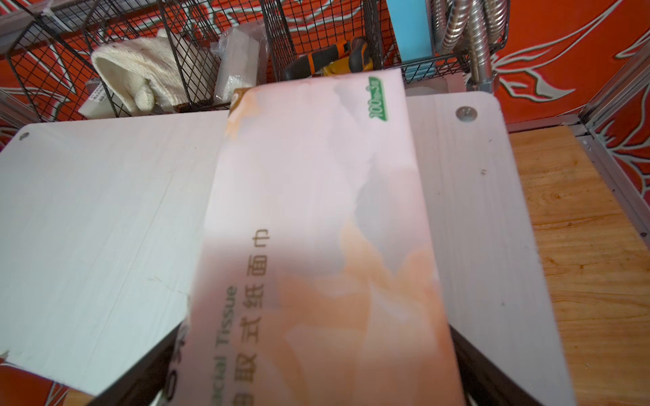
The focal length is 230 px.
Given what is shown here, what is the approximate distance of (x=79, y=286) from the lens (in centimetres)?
16.0

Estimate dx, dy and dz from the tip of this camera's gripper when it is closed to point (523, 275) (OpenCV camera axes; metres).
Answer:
(0.096, -0.017, 0.011)

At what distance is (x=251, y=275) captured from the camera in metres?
0.07

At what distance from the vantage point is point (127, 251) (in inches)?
6.38

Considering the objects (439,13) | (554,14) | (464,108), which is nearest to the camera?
(464,108)

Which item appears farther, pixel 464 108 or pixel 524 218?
pixel 464 108

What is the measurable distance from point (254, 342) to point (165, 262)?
12.3 cm

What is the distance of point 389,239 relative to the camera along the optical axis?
71 mm

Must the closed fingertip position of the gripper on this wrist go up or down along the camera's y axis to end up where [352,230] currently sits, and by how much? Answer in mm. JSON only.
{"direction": "up", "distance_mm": 41}

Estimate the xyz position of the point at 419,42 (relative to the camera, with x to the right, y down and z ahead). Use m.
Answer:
(0.107, -0.153, 0.240)

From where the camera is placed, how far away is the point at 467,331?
0.10m

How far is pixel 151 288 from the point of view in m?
0.15

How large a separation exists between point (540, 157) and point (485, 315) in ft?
1.83

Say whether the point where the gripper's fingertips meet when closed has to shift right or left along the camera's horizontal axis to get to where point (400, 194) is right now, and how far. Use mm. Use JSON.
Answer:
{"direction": "right", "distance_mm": 27}

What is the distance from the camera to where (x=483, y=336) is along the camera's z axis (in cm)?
10.0

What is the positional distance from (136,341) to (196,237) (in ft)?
0.21

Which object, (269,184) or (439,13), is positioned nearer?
(269,184)

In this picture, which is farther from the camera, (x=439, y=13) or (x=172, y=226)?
(x=439, y=13)

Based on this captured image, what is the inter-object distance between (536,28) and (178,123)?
0.56 metres

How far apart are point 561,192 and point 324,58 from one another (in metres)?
0.51

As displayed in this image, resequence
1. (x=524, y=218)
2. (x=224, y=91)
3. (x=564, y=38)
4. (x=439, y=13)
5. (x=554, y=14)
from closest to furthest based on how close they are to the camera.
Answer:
(x=524, y=218), (x=439, y=13), (x=224, y=91), (x=554, y=14), (x=564, y=38)

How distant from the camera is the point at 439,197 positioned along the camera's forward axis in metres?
0.13

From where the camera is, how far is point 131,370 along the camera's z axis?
2.56 inches

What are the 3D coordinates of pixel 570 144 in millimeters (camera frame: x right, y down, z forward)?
(534, -105, 479)

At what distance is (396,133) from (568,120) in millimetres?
691

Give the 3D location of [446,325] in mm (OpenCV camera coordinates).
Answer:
(34, 32, 61)

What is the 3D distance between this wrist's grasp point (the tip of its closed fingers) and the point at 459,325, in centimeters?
6.5
